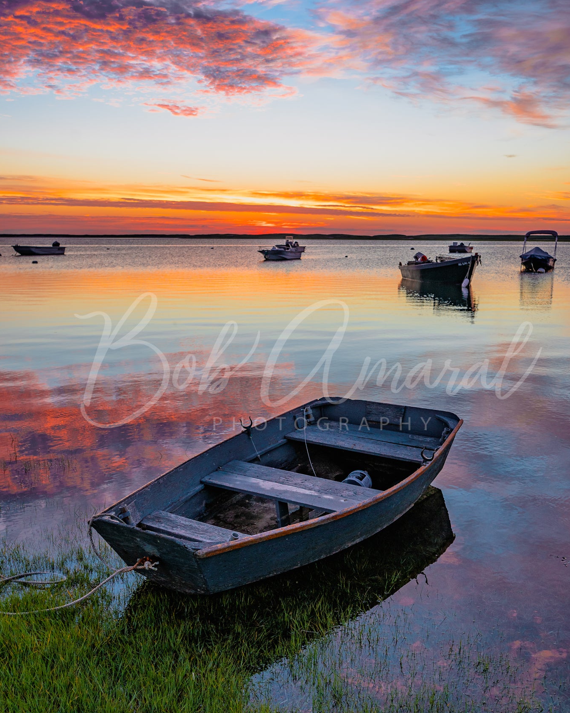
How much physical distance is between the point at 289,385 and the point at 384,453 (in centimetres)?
624

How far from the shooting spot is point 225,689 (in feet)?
14.4

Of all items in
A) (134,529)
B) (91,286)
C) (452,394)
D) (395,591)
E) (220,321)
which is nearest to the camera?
(134,529)

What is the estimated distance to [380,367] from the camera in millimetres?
16152

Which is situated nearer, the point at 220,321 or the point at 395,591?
the point at 395,591

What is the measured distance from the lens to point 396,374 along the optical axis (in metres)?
15.4

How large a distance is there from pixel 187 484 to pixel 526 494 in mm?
4908

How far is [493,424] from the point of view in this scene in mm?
11234

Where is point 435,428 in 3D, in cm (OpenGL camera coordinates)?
(230, -110, -870)

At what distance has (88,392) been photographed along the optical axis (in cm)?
1319

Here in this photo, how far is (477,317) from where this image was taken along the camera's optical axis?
27.0 m

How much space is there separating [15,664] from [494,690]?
3.80m

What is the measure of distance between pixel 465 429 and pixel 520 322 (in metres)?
16.2

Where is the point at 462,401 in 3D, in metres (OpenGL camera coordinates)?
(4.00, -1.02, -12.74)

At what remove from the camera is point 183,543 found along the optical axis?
4.82 meters

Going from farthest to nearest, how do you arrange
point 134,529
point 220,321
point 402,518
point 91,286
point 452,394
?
point 91,286
point 220,321
point 452,394
point 402,518
point 134,529

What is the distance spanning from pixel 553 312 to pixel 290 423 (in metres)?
24.2

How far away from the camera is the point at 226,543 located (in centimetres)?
491

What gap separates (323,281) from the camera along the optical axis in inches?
1933

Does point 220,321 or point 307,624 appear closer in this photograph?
point 307,624

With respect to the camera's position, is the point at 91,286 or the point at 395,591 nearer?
the point at 395,591

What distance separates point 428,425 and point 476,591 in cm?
311

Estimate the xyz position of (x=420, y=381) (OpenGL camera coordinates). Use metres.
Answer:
(3.49, -0.63, -14.59)
